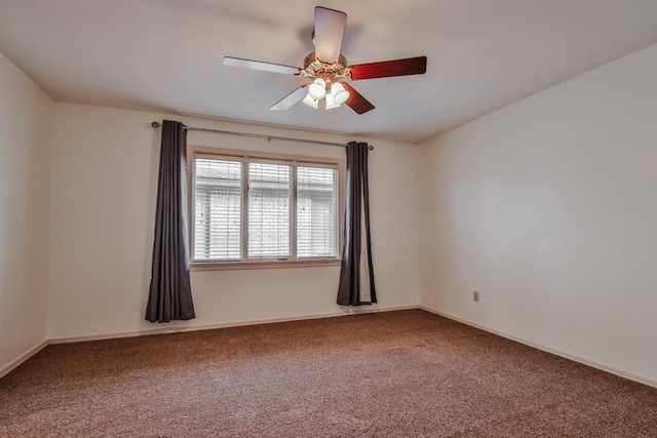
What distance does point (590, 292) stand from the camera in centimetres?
258

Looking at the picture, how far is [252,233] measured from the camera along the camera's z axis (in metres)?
3.81

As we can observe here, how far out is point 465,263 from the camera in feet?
12.6

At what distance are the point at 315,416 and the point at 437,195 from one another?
131 inches

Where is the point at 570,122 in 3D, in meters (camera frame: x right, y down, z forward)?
(2.15, -0.86, 2.74)

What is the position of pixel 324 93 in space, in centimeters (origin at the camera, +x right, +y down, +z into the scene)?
(-3, -88, 217)

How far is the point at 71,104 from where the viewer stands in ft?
10.6

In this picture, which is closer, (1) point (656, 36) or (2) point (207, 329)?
(1) point (656, 36)

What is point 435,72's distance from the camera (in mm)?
2604

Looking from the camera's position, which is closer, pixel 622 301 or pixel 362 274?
pixel 622 301

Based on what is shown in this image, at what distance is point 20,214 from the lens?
266 centimetres

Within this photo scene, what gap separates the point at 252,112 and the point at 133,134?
52.3 inches

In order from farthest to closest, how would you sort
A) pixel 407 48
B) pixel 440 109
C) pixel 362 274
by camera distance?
pixel 362 274 → pixel 440 109 → pixel 407 48

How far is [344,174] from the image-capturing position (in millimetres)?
4270

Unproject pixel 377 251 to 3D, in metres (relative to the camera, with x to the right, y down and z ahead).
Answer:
(0.70, 0.47, 4.41)

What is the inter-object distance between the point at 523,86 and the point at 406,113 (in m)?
1.12

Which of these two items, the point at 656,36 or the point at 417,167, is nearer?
the point at 656,36

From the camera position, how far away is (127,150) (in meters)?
3.40

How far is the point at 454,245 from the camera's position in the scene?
4031mm

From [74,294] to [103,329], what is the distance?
46 cm

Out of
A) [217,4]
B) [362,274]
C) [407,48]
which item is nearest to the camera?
[217,4]

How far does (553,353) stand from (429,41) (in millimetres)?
2887

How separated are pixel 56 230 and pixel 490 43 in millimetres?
4293
